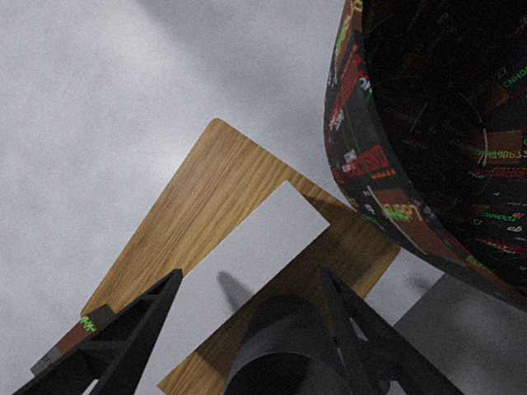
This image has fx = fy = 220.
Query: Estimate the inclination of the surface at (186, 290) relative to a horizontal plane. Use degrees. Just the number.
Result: 0
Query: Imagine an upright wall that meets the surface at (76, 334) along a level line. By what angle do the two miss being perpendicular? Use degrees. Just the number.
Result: 0
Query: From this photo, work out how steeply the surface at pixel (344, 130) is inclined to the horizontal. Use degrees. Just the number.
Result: 88
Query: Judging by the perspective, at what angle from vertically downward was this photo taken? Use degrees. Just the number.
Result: 6
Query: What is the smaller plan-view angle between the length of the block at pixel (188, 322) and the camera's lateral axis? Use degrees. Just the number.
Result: 44
